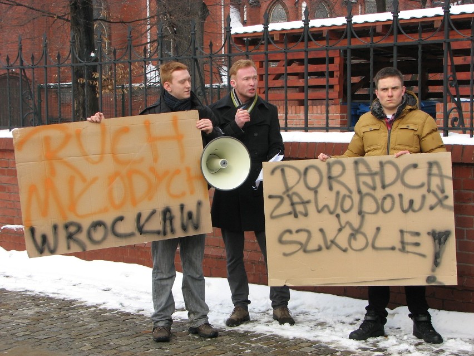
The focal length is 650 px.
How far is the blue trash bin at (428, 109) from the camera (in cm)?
905.5
